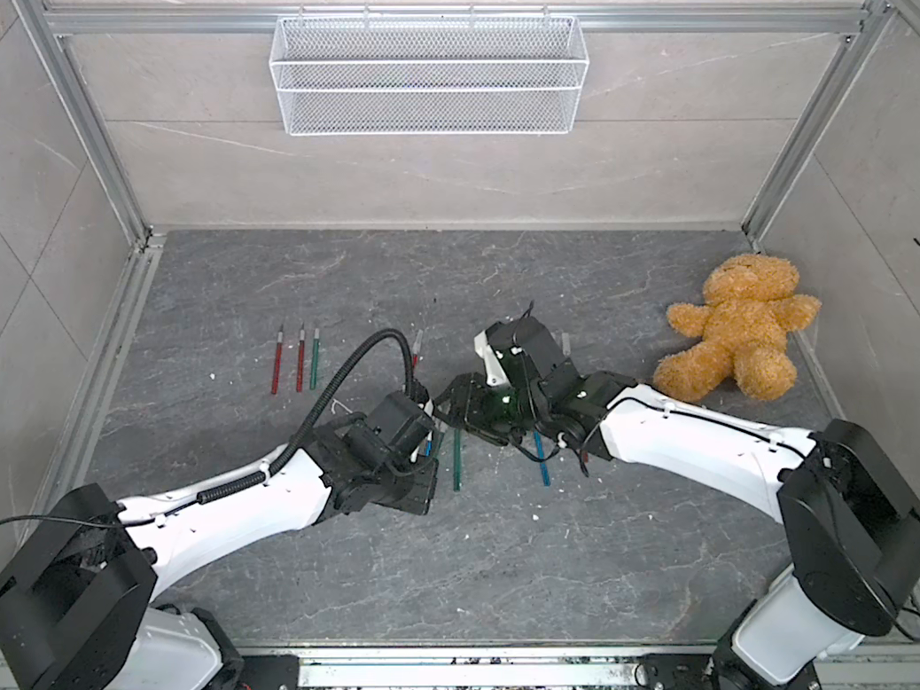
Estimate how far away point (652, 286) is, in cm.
114.9
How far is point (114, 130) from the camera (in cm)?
110.7
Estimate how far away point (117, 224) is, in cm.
121.8
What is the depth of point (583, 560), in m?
0.854
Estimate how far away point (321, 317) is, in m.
1.106
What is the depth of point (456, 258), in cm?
119.4
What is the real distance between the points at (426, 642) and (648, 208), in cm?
86.0
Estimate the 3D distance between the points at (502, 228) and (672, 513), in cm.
58.1
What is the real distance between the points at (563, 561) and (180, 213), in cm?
90.6
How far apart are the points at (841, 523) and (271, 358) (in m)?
0.805
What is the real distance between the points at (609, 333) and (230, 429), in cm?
63.2
